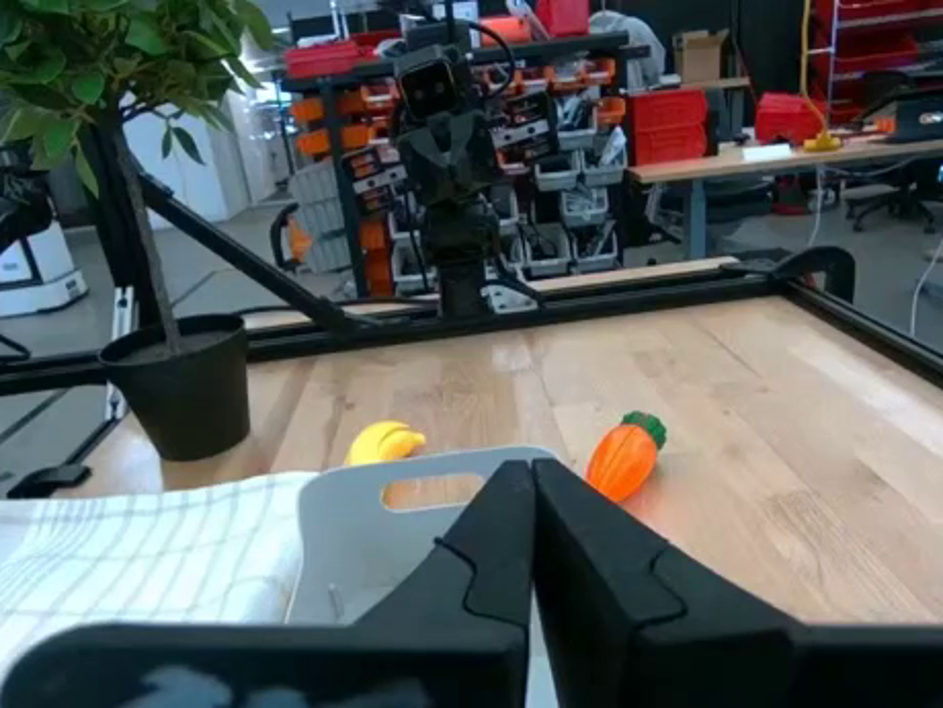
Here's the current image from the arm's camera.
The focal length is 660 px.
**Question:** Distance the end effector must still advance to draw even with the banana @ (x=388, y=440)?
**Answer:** 324 mm

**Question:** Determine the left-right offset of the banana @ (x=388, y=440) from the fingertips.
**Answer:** 62 mm left

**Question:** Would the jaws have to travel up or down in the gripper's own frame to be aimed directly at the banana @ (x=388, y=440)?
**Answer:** down

